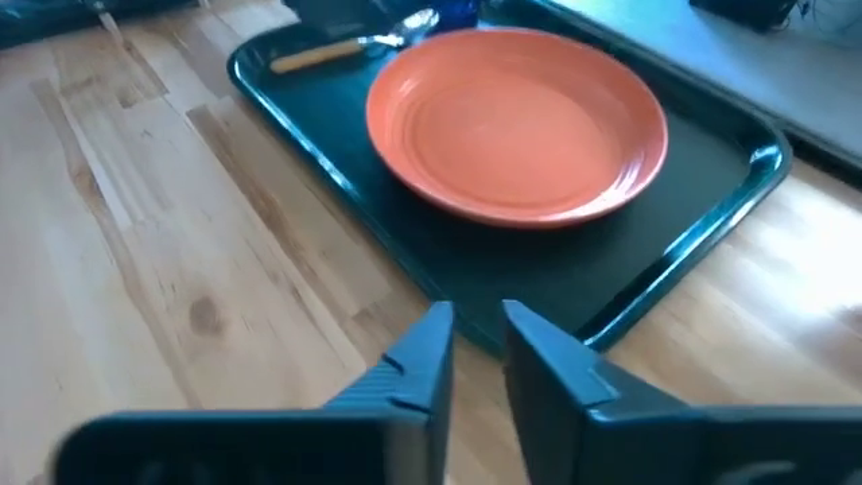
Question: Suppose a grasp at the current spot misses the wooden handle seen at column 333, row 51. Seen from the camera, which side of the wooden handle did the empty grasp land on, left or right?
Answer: Right

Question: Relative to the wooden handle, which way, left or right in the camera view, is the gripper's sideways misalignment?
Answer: Right

